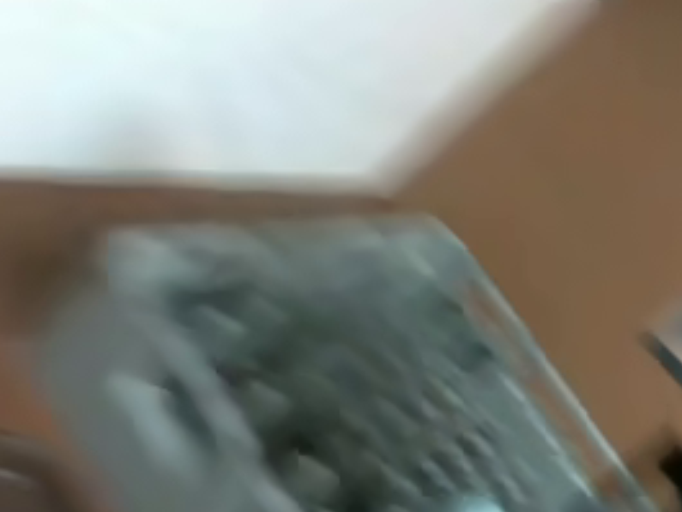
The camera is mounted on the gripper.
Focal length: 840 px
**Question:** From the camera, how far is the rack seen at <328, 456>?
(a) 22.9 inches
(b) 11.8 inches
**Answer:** (a)

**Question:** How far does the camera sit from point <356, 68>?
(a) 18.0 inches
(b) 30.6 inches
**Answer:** (b)

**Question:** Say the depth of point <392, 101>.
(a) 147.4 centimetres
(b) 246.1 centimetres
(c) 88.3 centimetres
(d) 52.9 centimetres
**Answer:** (c)

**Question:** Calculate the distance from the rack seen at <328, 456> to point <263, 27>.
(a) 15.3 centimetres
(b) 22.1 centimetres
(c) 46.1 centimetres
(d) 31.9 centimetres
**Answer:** (d)

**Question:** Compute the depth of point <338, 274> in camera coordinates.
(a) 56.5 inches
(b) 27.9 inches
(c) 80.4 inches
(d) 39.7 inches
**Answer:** (b)

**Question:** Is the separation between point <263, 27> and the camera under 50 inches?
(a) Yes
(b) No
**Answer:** (a)

